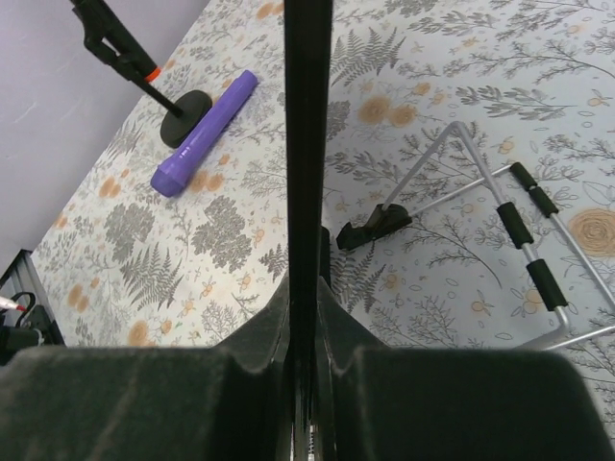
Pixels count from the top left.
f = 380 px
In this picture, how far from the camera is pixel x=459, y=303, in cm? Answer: 31.1 cm.
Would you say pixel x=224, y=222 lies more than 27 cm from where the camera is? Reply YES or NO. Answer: YES.
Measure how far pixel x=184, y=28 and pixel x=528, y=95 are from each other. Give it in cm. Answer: 78.4 cm.
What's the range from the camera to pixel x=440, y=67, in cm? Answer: 41.9 cm.
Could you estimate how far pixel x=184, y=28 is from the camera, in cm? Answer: 85.8 cm.
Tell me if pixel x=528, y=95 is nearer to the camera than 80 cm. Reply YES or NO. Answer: YES.
